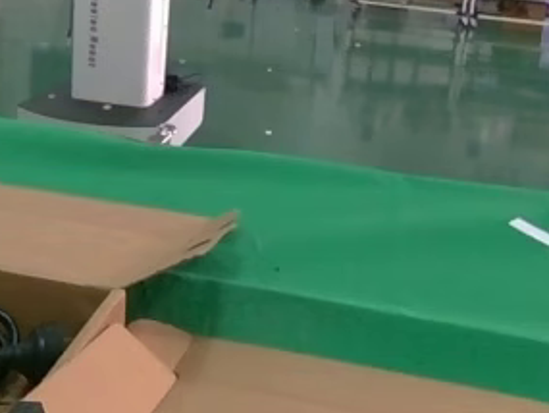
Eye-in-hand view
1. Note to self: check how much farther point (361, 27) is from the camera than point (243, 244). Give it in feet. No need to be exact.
About 16 feet.
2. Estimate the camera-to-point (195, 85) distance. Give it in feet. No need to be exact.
Somewhere near 10 feet.
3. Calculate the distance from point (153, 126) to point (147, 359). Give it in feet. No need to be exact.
Roughly 7 feet.
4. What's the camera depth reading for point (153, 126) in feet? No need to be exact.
8 feet, roughly.
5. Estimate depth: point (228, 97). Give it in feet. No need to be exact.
Maybe 12 feet.
